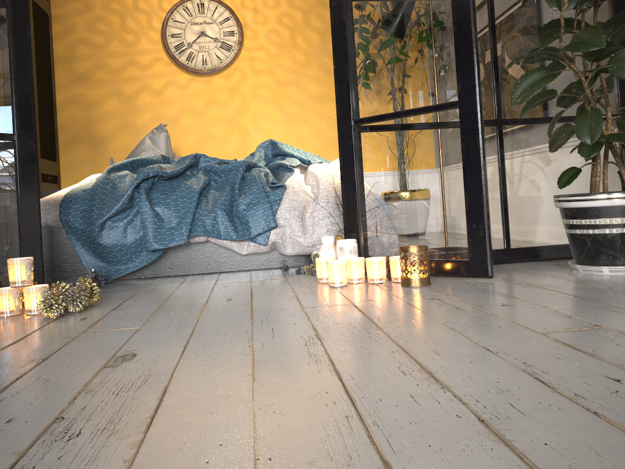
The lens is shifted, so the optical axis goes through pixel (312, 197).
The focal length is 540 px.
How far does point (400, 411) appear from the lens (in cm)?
80

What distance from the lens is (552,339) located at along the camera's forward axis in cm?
114

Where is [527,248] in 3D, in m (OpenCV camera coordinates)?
(0.97, 0.23, 2.43)

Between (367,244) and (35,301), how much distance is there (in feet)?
4.17

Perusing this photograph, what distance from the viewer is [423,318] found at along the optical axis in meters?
1.41

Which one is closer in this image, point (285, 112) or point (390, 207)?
point (390, 207)

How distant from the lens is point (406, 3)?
7.06 feet

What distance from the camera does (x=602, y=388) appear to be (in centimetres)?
84

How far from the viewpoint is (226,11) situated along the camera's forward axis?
492cm

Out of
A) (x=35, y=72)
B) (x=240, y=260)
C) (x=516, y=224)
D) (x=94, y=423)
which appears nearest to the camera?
(x=94, y=423)

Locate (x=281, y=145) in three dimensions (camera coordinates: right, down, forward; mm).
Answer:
(-189, -315, 3243)

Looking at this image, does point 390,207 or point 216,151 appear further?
point 216,151

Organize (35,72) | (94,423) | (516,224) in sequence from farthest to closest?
(35,72), (516,224), (94,423)

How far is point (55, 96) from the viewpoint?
15.6ft

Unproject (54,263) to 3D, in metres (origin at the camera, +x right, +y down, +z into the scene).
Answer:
(-1.28, 0.33, 2.68)

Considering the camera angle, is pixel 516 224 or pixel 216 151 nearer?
pixel 516 224

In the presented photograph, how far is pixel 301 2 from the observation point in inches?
198

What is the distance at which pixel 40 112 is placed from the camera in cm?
437

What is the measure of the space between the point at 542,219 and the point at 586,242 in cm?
46

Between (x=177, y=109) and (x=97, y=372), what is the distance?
159 inches

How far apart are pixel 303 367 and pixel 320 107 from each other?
13.7 ft

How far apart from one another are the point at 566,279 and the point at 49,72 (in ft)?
14.4

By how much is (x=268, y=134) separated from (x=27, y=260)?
3.29 meters
